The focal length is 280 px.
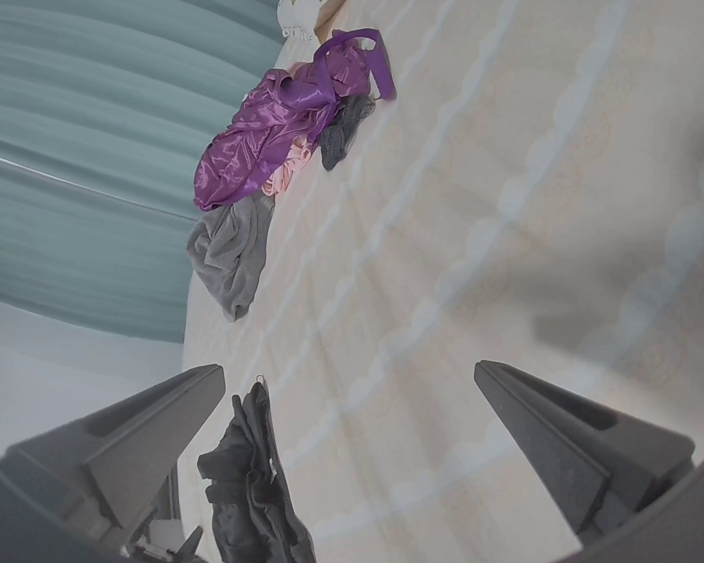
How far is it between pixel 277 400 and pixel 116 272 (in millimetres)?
2255

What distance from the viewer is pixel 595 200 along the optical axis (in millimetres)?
92

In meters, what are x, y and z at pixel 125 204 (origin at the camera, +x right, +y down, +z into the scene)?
(-1.443, -0.438, 1.387)

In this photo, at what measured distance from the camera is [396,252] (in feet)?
0.627

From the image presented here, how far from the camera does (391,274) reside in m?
0.192

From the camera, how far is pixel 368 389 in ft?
0.633

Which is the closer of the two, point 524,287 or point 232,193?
point 524,287

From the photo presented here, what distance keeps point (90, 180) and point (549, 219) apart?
206.0 centimetres

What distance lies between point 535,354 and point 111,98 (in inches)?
71.78

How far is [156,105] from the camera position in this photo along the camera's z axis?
1.053m

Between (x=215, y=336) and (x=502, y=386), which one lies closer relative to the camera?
(x=502, y=386)

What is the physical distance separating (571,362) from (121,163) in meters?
1.936

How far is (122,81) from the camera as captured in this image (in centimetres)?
88.9

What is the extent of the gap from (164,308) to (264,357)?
239.6 cm

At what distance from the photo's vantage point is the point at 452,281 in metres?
0.152

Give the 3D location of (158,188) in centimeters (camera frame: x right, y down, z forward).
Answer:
(-119.1, -53.4, 140.0)

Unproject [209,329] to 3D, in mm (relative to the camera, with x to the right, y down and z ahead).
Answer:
(-409, 148, 745)

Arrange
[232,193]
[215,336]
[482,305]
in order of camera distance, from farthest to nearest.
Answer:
[215,336] > [232,193] > [482,305]

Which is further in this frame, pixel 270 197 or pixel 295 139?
pixel 270 197

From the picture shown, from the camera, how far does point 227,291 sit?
0.412m

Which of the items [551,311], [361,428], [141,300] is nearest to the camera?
[551,311]

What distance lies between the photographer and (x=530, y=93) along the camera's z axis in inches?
4.53

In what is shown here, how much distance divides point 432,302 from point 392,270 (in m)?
0.042
